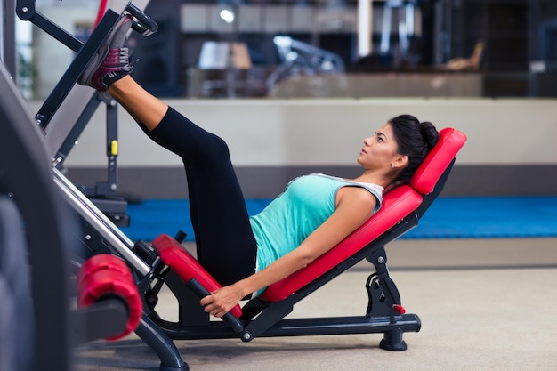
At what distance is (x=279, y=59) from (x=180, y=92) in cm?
347

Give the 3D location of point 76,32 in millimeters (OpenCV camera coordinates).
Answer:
(-1642, -1247, 10819)

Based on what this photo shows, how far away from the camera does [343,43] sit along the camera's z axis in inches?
597

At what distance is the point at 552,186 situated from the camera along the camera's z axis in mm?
10692

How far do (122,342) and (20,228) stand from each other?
2.70 metres

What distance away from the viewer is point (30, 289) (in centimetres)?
160

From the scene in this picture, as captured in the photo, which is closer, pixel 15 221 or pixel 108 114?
pixel 15 221

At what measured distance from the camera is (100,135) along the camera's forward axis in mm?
9569

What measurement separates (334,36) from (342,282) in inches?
379

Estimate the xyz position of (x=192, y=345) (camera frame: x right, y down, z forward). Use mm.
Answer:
(-277, 517, 4287)

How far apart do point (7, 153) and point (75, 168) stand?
8163 millimetres

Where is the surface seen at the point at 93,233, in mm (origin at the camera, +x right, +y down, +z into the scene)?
(-592, 154, 4253)

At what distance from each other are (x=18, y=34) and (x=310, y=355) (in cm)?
698

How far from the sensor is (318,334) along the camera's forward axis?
3.99m

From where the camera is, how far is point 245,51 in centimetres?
1390

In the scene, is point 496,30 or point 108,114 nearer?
point 108,114

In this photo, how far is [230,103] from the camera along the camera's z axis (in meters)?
10.0

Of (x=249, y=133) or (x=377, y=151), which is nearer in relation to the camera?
(x=377, y=151)

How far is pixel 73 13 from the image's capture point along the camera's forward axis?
36.1ft

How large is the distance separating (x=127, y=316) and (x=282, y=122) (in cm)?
796

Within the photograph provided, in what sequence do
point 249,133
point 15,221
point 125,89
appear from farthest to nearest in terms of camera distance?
point 249,133
point 125,89
point 15,221

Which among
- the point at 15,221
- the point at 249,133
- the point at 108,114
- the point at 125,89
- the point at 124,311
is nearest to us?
the point at 15,221

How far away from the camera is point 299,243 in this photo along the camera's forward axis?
4043 mm
